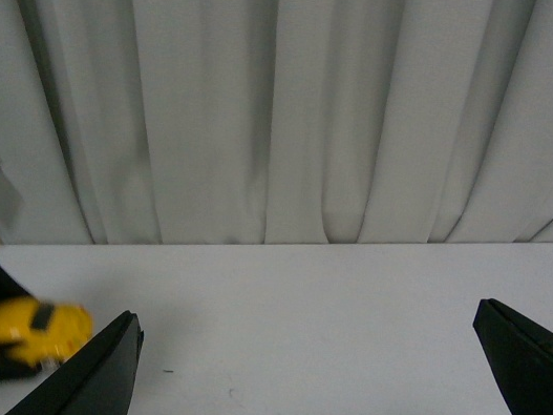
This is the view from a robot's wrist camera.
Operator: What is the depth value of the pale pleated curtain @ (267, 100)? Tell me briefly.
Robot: About 47.0 centimeters from the camera.
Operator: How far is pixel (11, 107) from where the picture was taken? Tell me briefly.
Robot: 45.1 centimeters.
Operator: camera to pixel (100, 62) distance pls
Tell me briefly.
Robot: The depth is 43.3 centimeters.
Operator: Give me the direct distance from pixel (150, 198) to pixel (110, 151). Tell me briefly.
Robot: That's roughly 7.9 centimeters.
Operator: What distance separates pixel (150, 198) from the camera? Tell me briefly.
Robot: That's 53.7 centimeters.
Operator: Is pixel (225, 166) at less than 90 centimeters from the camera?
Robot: yep
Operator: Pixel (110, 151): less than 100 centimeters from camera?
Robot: yep
